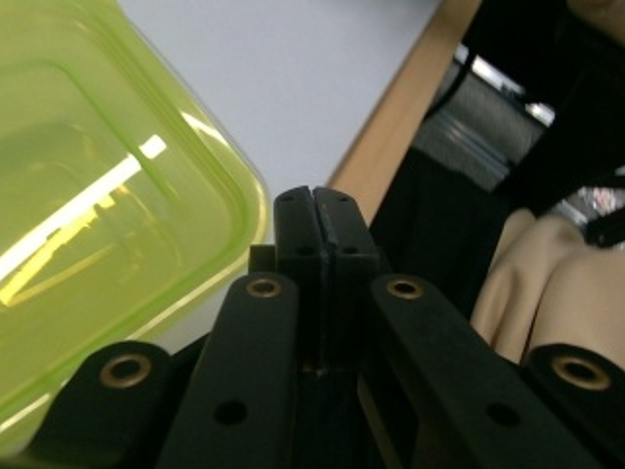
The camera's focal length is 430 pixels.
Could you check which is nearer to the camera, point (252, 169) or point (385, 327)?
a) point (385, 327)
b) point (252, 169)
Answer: a
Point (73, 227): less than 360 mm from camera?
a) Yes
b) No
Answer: a
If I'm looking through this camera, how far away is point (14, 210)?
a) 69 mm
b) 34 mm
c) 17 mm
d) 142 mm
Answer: d
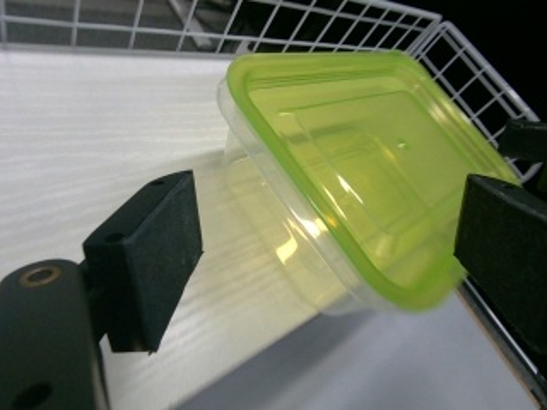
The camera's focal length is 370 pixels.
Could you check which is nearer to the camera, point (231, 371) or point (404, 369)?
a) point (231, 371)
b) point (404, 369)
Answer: a
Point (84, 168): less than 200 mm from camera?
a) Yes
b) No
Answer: b
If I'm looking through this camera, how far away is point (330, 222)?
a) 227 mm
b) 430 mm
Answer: a
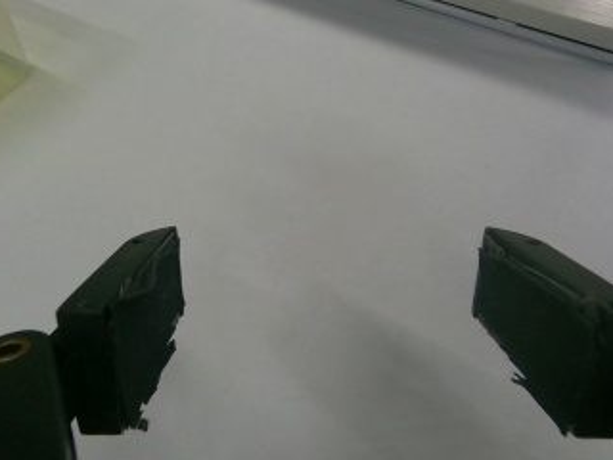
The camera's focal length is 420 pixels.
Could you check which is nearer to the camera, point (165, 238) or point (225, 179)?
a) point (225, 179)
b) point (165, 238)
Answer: b
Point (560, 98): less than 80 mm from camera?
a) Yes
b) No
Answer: b
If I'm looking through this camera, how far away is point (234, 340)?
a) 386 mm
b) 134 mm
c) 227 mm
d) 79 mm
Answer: b
